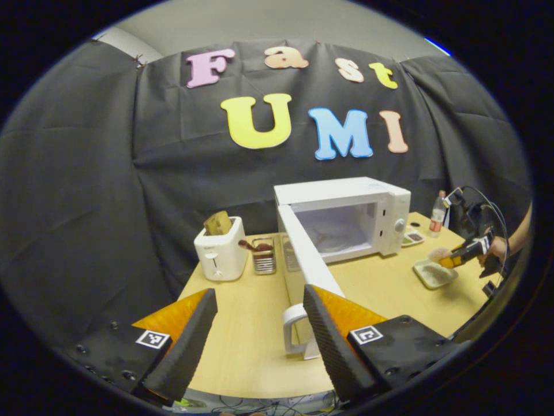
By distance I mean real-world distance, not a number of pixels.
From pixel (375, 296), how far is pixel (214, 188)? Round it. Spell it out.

eighty centimetres

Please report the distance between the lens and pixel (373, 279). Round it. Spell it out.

forty-nine centimetres

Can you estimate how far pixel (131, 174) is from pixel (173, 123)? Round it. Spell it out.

thirty-five centimetres

